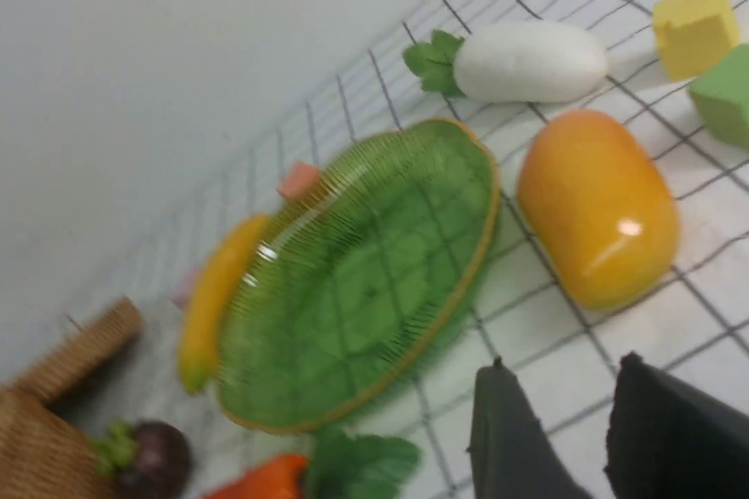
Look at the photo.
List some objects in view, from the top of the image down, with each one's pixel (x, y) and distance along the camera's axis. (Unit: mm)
- yellow block: [692, 36], 345 mm
- white toy radish: [537, 61], 407 mm
- orange toy fruit: [606, 220], 279 mm
- green glass bowl: [349, 286], 470 mm
- yellow toy banana: [197, 360], 525 mm
- brown basket: [51, 377], 572 mm
- toy carrot: [341, 466], 325 mm

